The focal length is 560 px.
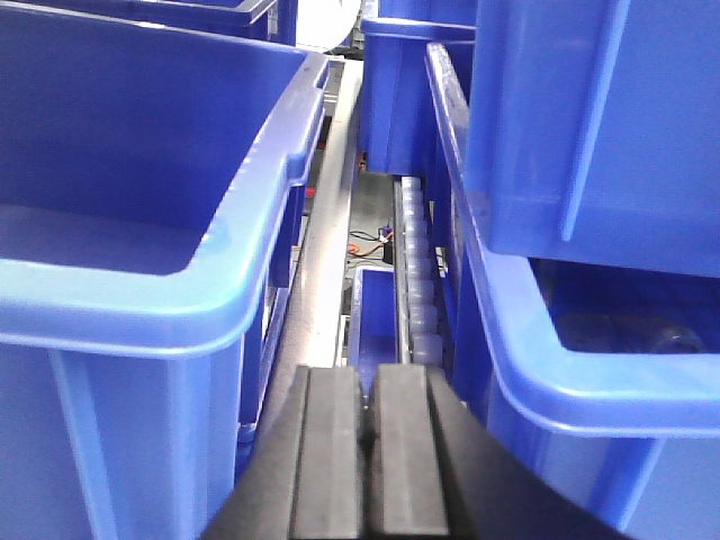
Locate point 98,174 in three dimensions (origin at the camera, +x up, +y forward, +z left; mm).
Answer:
(66, 481, 225)

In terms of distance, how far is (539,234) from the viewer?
0.212m

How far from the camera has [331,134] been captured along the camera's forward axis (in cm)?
69.9

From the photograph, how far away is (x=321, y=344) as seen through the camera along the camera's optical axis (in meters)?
0.361

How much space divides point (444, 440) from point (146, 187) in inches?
17.77

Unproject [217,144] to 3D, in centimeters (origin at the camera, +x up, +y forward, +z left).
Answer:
(8.9, 46.2, 11.8)

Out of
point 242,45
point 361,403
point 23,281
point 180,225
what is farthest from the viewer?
point 180,225

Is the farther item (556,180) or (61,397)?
(556,180)

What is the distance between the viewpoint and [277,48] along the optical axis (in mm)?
427

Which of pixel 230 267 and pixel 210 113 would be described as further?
pixel 210 113

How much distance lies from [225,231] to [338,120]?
587mm

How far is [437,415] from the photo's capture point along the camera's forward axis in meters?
0.095

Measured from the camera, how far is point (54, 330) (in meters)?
0.143

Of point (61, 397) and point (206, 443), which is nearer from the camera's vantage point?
point (61, 397)

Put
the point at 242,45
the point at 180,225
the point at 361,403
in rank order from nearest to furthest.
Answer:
the point at 361,403, the point at 242,45, the point at 180,225

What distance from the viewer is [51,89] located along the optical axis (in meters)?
0.448

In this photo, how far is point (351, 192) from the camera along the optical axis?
565mm

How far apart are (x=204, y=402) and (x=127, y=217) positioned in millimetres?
359

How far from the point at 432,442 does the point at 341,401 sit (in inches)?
0.71

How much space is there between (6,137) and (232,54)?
210 mm

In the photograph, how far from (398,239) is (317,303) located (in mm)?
204

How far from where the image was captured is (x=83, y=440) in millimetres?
173

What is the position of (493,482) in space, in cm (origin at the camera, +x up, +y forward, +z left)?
(-3.1, 7.6, -1.8)
